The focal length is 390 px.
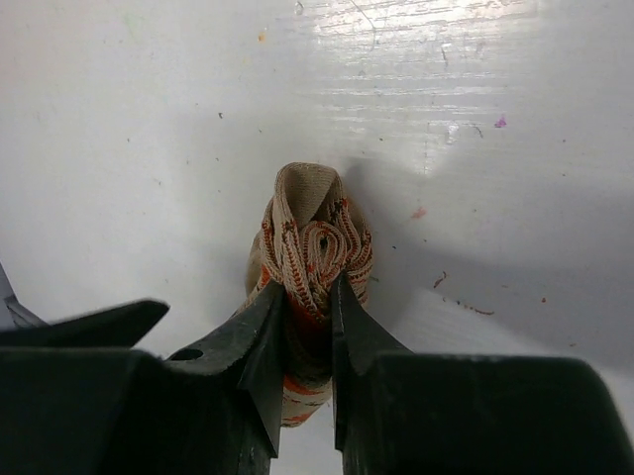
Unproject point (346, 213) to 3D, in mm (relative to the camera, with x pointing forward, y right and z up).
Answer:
(142, 8, 8)

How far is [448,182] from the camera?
13.2 centimetres

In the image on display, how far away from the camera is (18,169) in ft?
1.19

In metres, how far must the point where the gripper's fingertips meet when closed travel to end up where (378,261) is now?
0.03

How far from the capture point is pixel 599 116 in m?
0.10

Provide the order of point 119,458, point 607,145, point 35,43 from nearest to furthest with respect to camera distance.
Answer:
1. point 119,458
2. point 607,145
3. point 35,43

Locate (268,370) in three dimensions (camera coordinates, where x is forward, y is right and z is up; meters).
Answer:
(0.087, -0.013, -0.030)

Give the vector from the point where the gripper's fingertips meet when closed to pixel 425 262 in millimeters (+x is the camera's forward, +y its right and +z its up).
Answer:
(0, 44, 8)

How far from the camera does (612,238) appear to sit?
0.11m

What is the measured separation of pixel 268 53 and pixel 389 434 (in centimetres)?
15.5

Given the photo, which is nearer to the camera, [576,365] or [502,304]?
[576,365]

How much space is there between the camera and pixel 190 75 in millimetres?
184

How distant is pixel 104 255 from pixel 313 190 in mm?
262

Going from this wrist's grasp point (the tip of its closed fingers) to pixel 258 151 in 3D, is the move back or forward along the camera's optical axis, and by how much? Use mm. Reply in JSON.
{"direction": "forward", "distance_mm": 28}

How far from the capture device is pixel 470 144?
0.405 feet

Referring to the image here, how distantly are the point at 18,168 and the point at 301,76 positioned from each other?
1.153ft

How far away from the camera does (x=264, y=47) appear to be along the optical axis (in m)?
0.15

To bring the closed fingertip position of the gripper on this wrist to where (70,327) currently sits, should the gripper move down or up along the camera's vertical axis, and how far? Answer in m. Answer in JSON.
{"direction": "down", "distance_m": 0.019}

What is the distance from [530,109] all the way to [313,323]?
90 millimetres

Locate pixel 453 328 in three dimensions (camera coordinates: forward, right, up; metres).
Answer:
(0.153, 0.051, -0.037)

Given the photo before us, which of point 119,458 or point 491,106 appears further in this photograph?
point 491,106

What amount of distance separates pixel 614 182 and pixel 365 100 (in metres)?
0.08

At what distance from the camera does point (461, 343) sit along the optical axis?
0.504 ft

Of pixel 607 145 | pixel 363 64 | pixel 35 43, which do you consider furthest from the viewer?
pixel 35 43

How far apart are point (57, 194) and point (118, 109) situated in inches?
6.03

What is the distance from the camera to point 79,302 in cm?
40.7

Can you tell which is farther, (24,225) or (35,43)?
(24,225)
